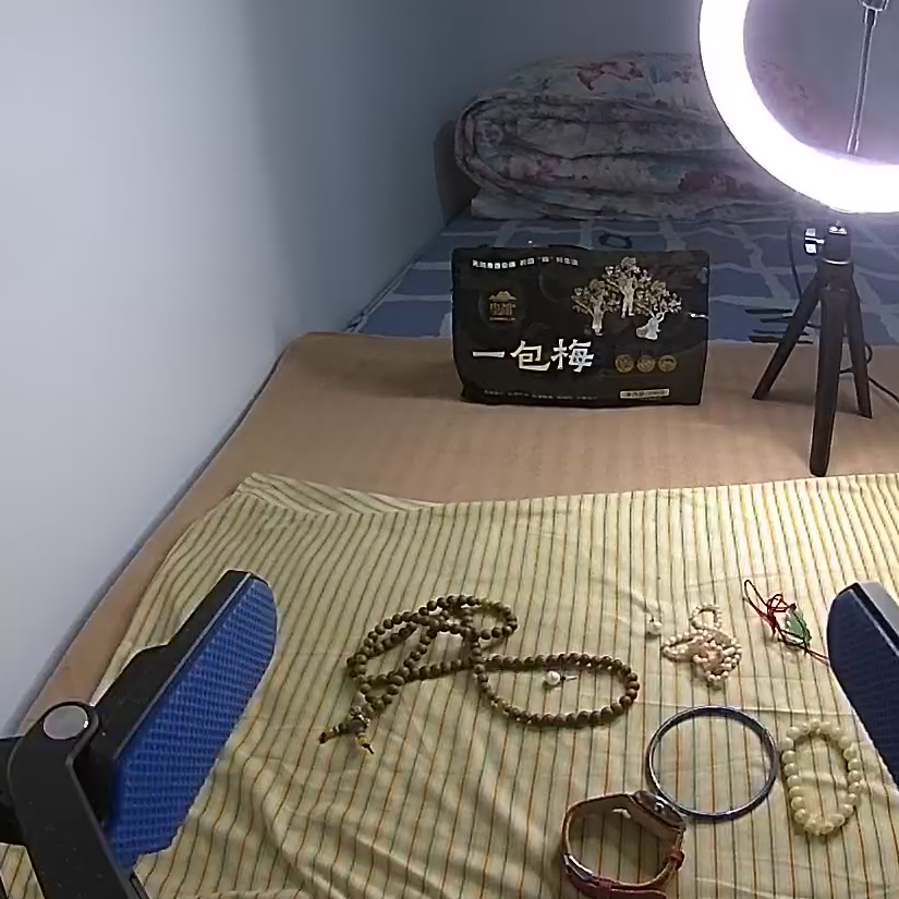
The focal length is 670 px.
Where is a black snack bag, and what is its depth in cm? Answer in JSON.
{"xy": [570, 326], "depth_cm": 61.4}
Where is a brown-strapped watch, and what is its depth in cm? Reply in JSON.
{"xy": [642, 808], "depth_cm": 27.3}
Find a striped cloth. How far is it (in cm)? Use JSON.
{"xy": [352, 896], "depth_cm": 24.1}
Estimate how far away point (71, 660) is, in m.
0.34
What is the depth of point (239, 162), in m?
0.60
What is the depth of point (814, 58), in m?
1.48
